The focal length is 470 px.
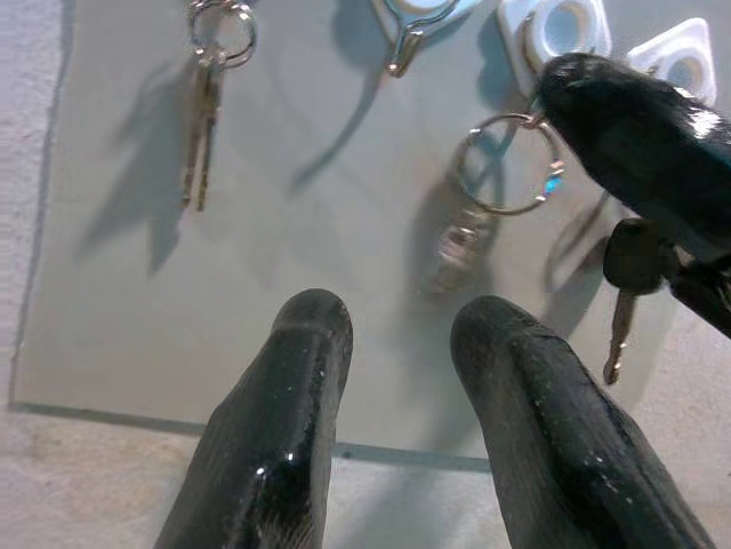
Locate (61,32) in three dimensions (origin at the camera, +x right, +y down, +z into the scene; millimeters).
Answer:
(-101, -80, 149)

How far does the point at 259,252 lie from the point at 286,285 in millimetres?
17

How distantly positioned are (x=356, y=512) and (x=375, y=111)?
19.2 cm

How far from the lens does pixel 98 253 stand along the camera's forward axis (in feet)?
0.552

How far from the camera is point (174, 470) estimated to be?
203mm

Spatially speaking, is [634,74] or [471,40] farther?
[471,40]

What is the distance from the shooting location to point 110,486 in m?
0.199

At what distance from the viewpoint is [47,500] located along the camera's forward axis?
0.638 feet

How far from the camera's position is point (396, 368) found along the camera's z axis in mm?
211

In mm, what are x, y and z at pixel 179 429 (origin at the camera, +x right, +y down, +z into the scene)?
(-82, 65, 197)

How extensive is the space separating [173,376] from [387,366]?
91mm

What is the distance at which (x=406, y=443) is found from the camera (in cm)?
22.9

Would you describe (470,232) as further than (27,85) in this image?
Yes

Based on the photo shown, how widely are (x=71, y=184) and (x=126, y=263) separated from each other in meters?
0.033

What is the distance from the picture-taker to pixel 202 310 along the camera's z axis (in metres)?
0.181

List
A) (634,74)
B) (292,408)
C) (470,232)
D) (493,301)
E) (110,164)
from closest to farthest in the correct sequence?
(292,408) → (493,301) → (634,74) → (110,164) → (470,232)

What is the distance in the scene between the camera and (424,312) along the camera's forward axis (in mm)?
205

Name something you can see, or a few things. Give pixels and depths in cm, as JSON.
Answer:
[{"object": "keys", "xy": [492, 195], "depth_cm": 19.8}]
